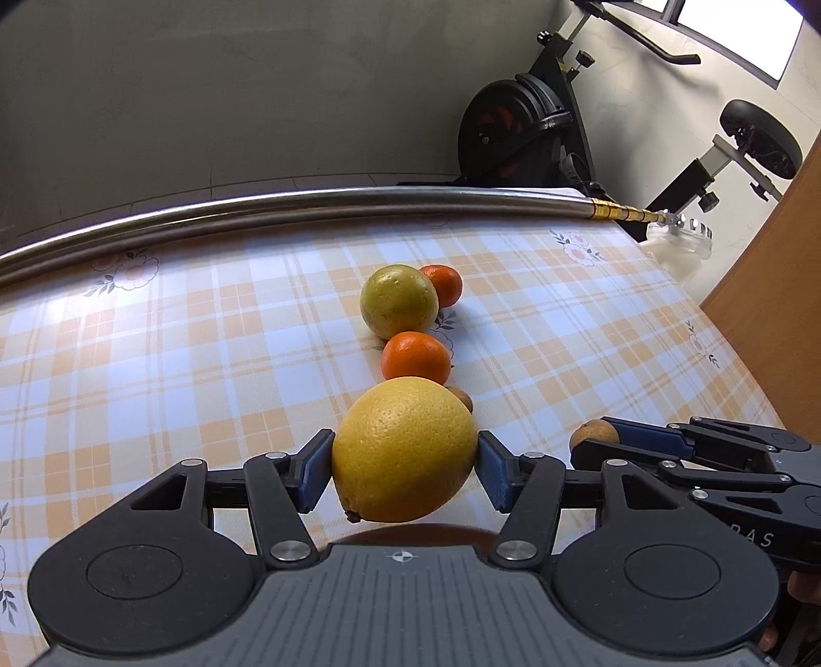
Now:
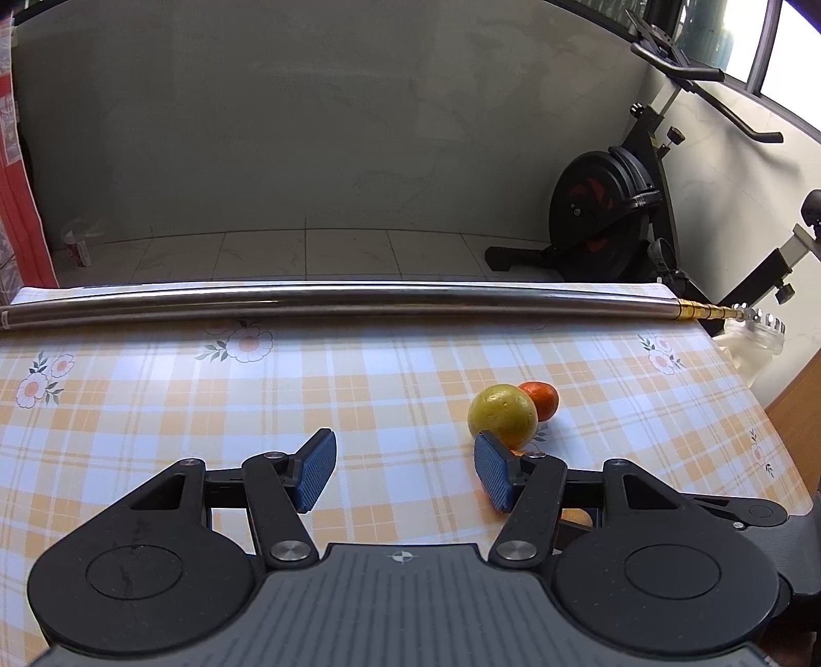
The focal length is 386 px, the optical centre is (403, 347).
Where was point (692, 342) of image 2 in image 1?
[612, 239]
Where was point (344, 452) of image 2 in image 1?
[230, 360]
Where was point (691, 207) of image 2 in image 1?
[605, 129]
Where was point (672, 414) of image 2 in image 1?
[597, 302]
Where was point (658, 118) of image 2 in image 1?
[566, 43]
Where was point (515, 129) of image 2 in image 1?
[419, 65]
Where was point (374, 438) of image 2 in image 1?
[261, 342]
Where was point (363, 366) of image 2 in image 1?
[248, 274]
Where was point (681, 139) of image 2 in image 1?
[591, 61]
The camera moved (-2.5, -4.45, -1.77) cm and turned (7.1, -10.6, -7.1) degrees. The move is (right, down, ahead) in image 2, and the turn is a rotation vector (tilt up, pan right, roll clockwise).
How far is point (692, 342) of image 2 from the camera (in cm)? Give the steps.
Same point in image 1: (612, 239)
Lens distortion: too large to triangulate
Depth by eye: about 40.9 cm
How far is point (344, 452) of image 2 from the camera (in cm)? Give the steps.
Same point in image 1: (230, 360)
Lens distortion: too large to triangulate
Depth by eye: about 24.4 cm
